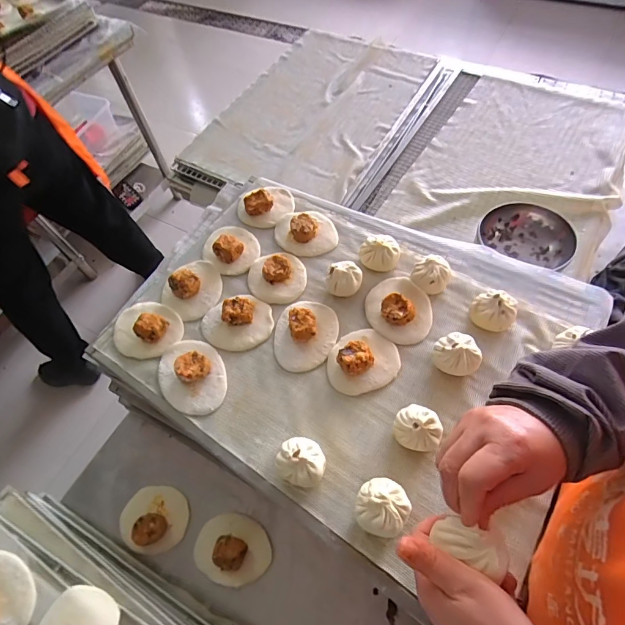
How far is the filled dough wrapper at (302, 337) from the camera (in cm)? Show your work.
Opposite edges: (306, 300), (306, 372)
Physical span ≈ 9.9 cm
Span in the image = 372 - 300 = 72 px
Focal length ≈ 390 px
Depth = focal length * physical span / span in the image = 390 * 9.9 / 72 = 53.6 cm
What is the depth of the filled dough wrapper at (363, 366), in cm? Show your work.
Opposite edges: (326, 362), (401, 362)
Physical span ≈ 9.8 cm
Span in the image = 401 - 326 = 75 px
Depth = focal length * physical span / span in the image = 390 * 9.8 / 75 = 51.0 cm
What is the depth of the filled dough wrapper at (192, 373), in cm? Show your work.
Opposite edges: (191, 339), (191, 416)
Physical span ≈ 10.1 cm
Span in the image = 416 - 339 = 77 px
Depth = focal length * physical span / span in the image = 390 * 10.1 / 77 = 51.2 cm
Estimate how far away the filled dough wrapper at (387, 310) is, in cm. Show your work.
Opposite edges: (400, 276), (400, 345)
Physical span ≈ 9.5 cm
Span in the image = 345 - 276 = 69 px
Depth = focal length * physical span / span in the image = 390 * 9.5 / 69 = 53.7 cm
